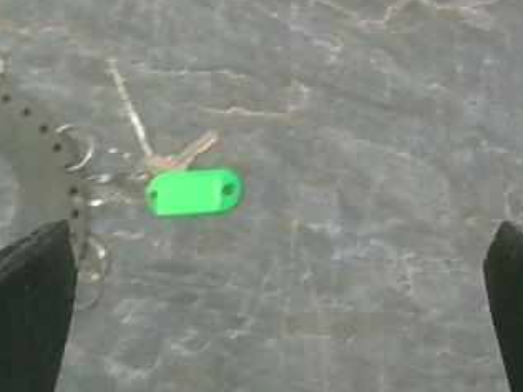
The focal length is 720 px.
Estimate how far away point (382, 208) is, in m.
0.41
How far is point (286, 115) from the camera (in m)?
0.40
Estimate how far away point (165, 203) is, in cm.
35.5
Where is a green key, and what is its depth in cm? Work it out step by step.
Location: (190, 193)
Endpoints: (146, 192), (239, 192)
Span in pixels = 239 - 146 = 93 px
Physical span ≈ 4.8 cm
Distance from the camera = focal length * physical span / span in pixels = 720 * 4.8 / 93 = 37.2 cm
